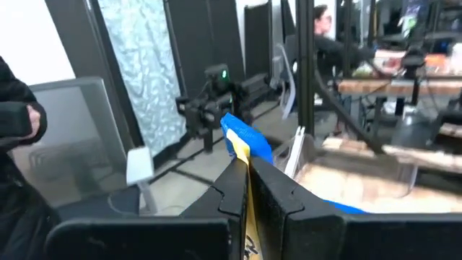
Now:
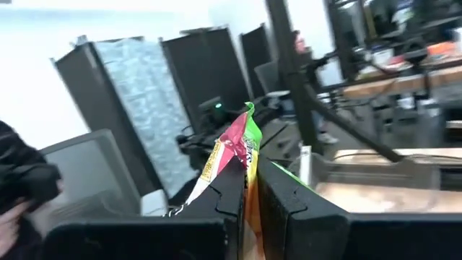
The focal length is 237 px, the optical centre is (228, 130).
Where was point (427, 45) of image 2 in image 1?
[425, 55]
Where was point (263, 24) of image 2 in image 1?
[270, 1]
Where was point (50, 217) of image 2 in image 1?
[31, 156]
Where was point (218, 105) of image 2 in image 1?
[224, 74]
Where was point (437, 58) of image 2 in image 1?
[430, 69]
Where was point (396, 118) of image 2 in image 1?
[377, 120]
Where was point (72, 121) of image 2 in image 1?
[57, 63]
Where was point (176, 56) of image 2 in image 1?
[175, 15]
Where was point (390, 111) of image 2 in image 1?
[374, 112]
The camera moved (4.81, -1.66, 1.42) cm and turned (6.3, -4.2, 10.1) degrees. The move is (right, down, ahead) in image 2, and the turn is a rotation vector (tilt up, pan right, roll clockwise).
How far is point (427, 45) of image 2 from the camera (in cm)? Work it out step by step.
Match in image 1: (425, 55)
Lens distortion: small
With the camera's turn undone = (425, 55) rotated by (-6.3, 4.2, -10.1) degrees = (433, 44)
Shift in x = 433 - 427 = 6 px, too small to triangulate
Depth by eye ≈ 119.9 cm
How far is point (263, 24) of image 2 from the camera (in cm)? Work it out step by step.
Match in image 1: (270, 1)
Lens distortion: small
With the camera's turn undone = (270, 1) rotated by (-6.3, 4.2, -10.1) degrees = (265, 25)
Shift in x = 265 - 263 = 2 px, too small to triangulate
Depth by eye ≈ 338.5 cm
